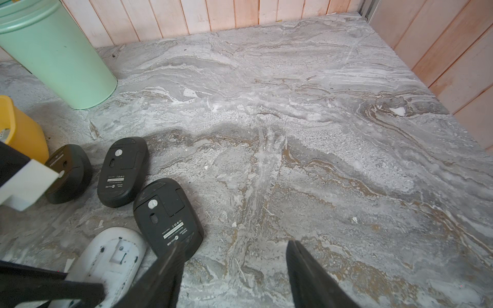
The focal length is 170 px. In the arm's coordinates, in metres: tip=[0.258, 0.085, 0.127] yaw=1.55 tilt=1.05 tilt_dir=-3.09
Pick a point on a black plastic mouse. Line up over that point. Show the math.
Black plastic mouse: pixel (168, 222)
Spot straight below the gripper: (250, 262)
Error right in the picture ≈ -0.089 m
Error up in the picture ≈ 0.034 m
Picture right, in the arm's axes = (cos(yaw), sin(yaw)) = (cos(1.55), sin(1.55)) = (0.021, 1.000)
Picture up, in the arm's axes = (-sin(yaw), cos(yaw)) = (-1.000, 0.021)
Move = error right × picture right + error up × picture up = -0.089 × (0.021, 1.000) + 0.034 × (-1.000, 0.021) = (-0.036, -0.088) m
New position = tip + move = (0.258, 0.085) + (-0.036, -0.088) = (0.222, -0.003) m
Length of the move = √((-0.036)² + (-0.088)²) = 0.095 m
Lined up already (within 0.02 m)? 0.095 ≥ 0.02, so no
